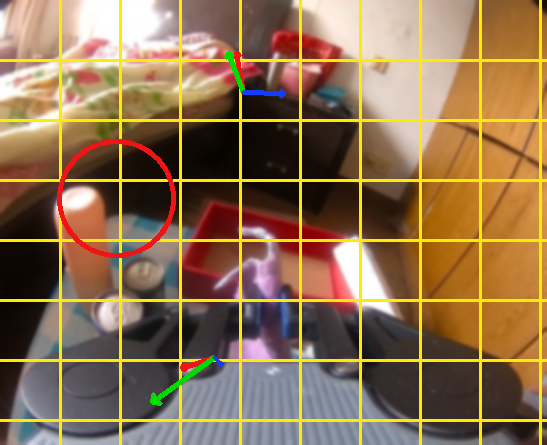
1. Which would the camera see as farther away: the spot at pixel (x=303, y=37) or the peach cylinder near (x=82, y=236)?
The spot at pixel (x=303, y=37) is further.
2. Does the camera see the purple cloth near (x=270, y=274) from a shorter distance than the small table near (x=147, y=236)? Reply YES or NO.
YES
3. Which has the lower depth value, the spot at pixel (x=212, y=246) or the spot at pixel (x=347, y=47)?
Looks like the spot at pixel (x=212, y=246).
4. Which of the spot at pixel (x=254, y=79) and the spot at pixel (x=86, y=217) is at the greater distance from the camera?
It's the spot at pixel (x=254, y=79).
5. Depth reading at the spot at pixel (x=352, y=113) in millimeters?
Maybe 1147 millimetres.
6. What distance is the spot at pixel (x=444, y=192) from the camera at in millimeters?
Looks like 882 millimetres.
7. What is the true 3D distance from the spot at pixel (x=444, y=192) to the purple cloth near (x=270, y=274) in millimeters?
My estimate is 1057 millimetres.
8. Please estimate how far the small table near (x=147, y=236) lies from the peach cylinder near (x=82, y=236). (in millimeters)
Estimated: 247 millimetres.
